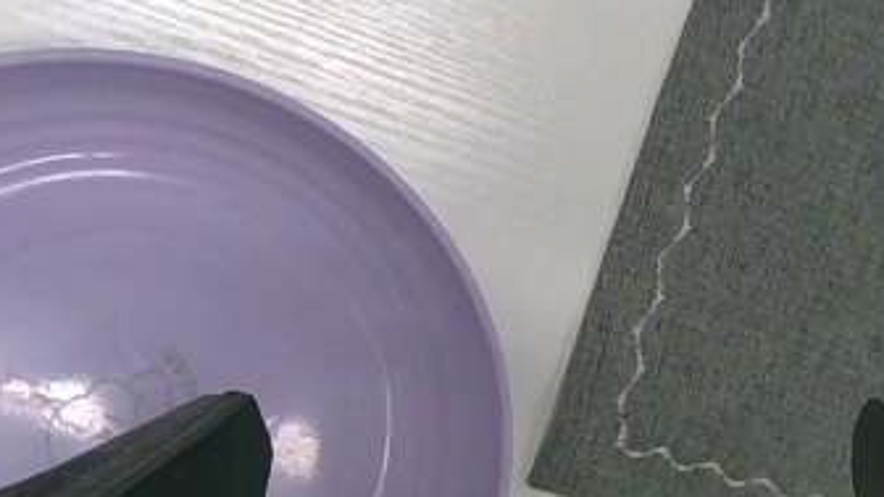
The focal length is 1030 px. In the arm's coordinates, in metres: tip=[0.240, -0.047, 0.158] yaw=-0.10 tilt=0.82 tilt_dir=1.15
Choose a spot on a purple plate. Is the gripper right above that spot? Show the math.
Purple plate: pixel (77, 393)
Spot straight below the gripper: (415, 297)
Error right in the picture ≈ -0.087 m
Error up in the picture ≈ -0.023 m
Picture right, in the arm's axes = (cos(yaw), sin(yaw)) = (cos(-0.10), sin(-0.10)) = (0.995, -0.100)
Picture up, in the arm's axes = (-sin(yaw), cos(yaw)) = (0.100, 0.995)
Move = error right * picture right + error up * picture up = -0.087 * (0.995, -0.100) + (-0.023) * (0.100, 0.995) = (-0.089, -0.014) m
Goal = tip + move = (0.240, -0.047) + (-0.089, -0.014) = (0.151, -0.061) m
Distance to move = sqrt((-0.089)^2 + (-0.014)^2) = 0.090 m
Lined up (within 0.02 m)? 0.090 >= 0.02, so no
